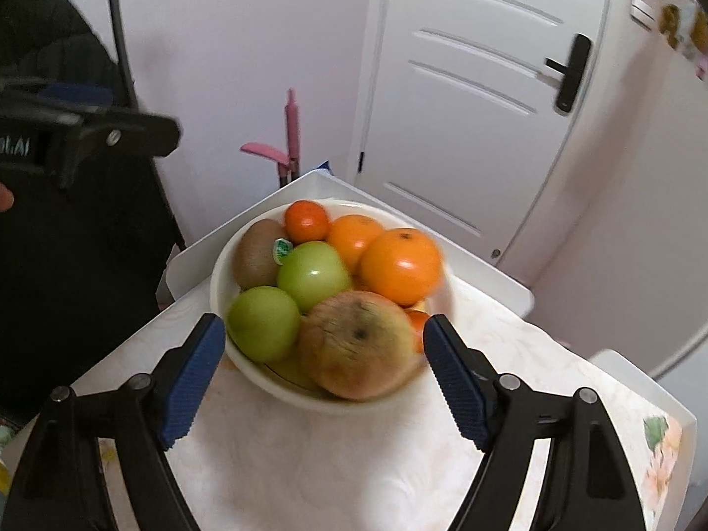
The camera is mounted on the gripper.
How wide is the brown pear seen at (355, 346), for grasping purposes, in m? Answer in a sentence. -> The width of the brown pear seen at (355, 346) is 0.069 m.
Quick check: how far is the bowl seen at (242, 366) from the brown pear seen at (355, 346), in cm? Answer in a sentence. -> The estimated distance from the brown pear seen at (355, 346) to the bowl seen at (242, 366) is 7.3 cm.
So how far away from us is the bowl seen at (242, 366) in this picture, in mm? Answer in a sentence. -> In this image, the depth of the bowl seen at (242, 366) is roughly 173 mm.
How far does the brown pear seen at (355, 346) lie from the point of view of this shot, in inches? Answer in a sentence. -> The z-distance from the camera to the brown pear seen at (355, 346) is 6.1 in.
